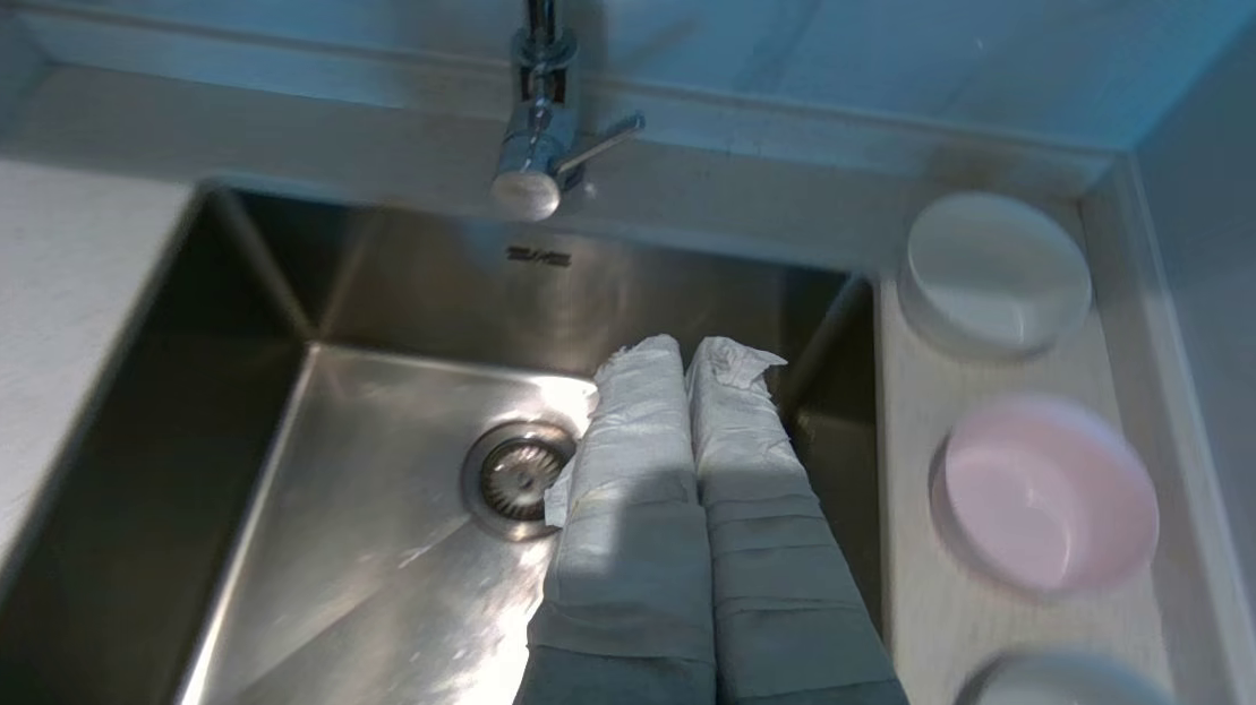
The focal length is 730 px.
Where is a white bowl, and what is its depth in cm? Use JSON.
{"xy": [998, 275], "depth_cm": 54.0}
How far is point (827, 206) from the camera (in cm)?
56.5
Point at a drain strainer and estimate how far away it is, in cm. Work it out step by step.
Location: (520, 454)
Edge pixels: (498, 533), (529, 423)
Size in the image = sqrt((529 - 498)^2 + (533 - 423)^2) = 114 px
Actual size ≈ 11.1 cm
Depth = focal length * actual size / size in the image = 730 * 11.1 / 114 = 71.1 cm
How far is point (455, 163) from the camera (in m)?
0.56
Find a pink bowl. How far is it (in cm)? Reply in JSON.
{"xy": [1043, 496], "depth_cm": 45.9}
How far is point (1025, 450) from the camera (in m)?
0.47
